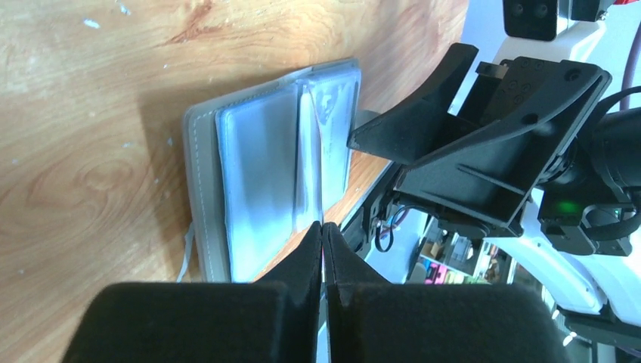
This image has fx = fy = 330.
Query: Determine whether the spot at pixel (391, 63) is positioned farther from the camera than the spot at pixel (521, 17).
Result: Yes
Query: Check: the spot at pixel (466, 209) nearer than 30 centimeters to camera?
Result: Yes
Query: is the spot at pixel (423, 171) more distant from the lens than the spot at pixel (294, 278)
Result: Yes
